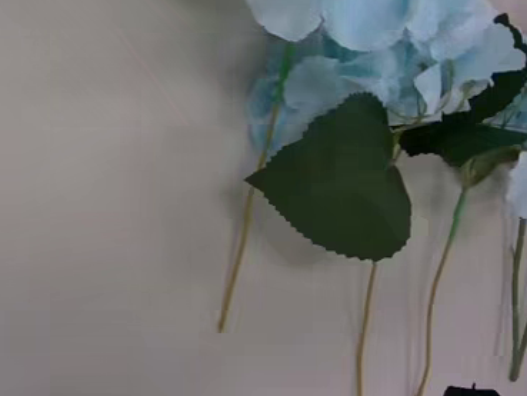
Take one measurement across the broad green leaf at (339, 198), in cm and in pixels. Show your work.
True size ≈ 6.5 cm
Edges: (301, 233), (391, 154)
Size in the image = √((391 - 301)² + (233 - 154)²) = 120 px
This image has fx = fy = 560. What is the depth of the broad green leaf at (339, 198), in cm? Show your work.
Depth = focal length × true size / size in the image = 560 × 6.5 / 120 = 30.3 cm
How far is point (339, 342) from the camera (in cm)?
38.7
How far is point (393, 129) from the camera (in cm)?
33.5
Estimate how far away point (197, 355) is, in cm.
31.9
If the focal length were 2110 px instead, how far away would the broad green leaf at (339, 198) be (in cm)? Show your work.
Depth = focal length × true size / size in the image = 2110 × 6.5 / 120 = 114.3 cm
